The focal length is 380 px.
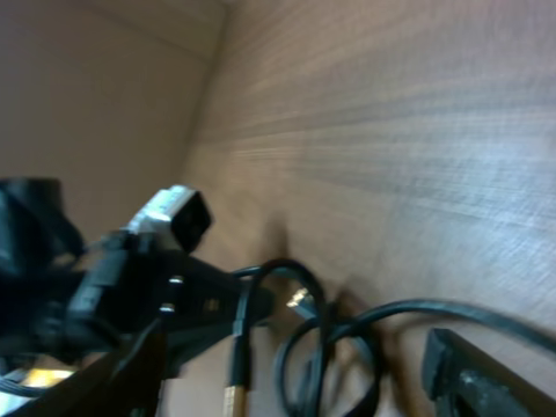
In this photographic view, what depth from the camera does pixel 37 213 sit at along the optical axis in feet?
0.875

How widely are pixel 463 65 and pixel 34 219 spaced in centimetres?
28.2

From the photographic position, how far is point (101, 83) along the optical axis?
0.676 m

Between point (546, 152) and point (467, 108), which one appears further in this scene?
point (467, 108)

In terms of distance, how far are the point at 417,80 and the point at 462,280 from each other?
0.371 feet

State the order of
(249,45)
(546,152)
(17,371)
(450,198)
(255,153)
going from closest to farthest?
1. (546,152)
2. (450,198)
3. (17,371)
4. (255,153)
5. (249,45)

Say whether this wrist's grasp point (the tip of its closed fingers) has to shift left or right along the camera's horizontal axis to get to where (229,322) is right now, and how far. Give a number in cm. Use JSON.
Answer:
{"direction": "left", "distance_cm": 3.5}

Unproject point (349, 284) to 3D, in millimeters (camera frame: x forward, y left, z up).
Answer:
(216, -42, -44)

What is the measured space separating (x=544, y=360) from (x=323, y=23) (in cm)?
30.4

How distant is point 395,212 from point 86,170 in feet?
2.102

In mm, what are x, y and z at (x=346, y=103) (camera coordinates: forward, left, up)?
(262, -49, 74)

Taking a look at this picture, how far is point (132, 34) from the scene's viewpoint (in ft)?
2.232

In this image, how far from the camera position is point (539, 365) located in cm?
11.9

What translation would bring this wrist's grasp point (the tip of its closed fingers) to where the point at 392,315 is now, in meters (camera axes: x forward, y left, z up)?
(0.086, -0.050, -0.018)

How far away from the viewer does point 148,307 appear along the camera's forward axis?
230 mm

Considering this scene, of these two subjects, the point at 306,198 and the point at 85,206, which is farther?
the point at 85,206

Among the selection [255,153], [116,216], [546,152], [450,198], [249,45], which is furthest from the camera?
[116,216]

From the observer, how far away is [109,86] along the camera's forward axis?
0.681m

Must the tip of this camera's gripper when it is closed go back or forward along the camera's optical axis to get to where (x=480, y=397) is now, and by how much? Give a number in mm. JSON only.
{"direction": "back", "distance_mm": 26}

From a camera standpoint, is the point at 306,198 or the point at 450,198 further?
the point at 306,198

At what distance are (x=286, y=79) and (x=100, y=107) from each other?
0.449m

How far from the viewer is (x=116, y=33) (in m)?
0.671

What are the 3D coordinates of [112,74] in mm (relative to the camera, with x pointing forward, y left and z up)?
(680, 291, 237)

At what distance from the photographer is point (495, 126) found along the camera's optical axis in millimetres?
153

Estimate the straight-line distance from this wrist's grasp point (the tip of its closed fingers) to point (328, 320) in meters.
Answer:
0.114

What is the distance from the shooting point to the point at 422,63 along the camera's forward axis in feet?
0.665

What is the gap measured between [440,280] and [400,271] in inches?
0.99
